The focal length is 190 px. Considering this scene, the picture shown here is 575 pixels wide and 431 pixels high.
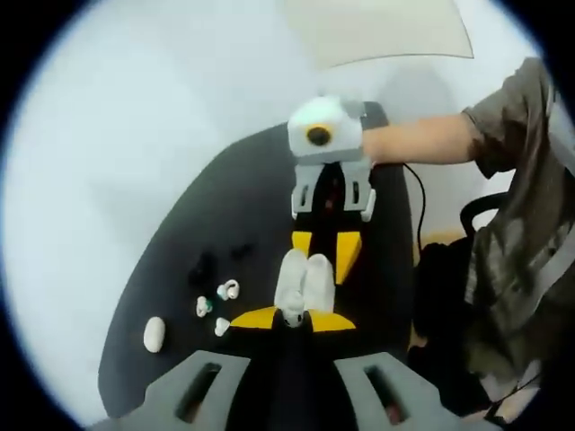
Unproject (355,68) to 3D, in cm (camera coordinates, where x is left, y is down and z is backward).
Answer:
(-19.7, -48.2, -43.7)

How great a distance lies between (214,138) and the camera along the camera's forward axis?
0.759 meters

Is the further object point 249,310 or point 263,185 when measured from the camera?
point 263,185

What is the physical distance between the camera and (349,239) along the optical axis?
161 millimetres

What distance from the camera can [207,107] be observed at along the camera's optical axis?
0.662m

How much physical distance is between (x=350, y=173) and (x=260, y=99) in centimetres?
61.6

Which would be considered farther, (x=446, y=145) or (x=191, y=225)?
(x=191, y=225)

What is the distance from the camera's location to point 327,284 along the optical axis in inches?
5.89

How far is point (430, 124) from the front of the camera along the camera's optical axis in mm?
205

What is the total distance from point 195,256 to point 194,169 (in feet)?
1.685

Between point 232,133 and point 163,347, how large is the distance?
2.690 ft

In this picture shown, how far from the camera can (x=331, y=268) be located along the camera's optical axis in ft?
0.537

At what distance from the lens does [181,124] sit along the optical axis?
23.88 inches

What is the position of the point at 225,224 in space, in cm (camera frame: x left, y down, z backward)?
(12.6, 0.7, -33.6)

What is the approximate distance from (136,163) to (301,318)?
0.689 metres

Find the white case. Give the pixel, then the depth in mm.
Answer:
(303, 281), 148 mm

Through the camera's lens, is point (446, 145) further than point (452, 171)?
No

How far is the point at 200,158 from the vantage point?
0.706 meters
